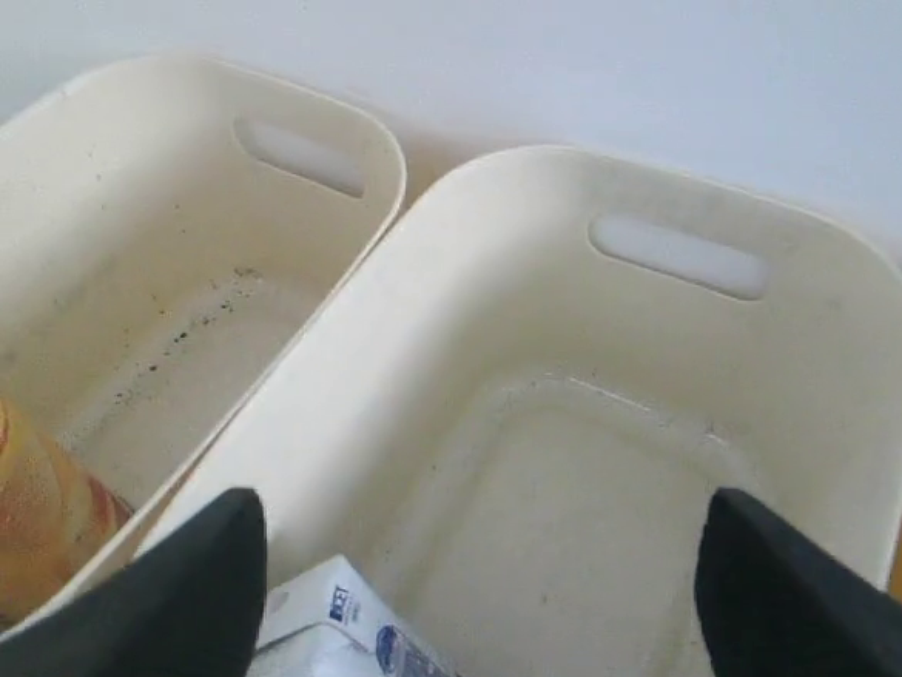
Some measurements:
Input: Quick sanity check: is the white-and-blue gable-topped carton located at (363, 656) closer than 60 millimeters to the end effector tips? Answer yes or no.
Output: No
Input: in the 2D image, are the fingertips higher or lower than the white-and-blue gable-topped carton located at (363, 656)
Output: Higher
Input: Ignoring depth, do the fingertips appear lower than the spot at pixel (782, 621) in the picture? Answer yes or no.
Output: No
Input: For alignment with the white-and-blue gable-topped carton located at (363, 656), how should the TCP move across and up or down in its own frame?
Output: 37 millimeters left; 101 millimeters down
